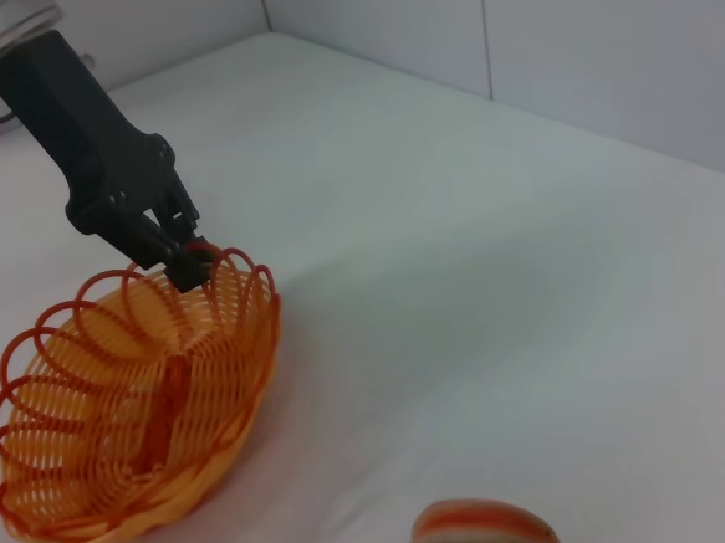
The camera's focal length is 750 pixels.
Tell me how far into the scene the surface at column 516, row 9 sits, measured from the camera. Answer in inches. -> 21.5
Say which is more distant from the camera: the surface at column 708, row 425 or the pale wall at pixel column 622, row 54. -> pale wall at pixel column 622, row 54
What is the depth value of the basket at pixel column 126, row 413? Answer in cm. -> 36.5
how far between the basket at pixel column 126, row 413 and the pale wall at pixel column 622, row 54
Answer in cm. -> 36.7
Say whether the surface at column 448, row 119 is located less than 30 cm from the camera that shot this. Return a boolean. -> False
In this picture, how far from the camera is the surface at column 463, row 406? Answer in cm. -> 34.0
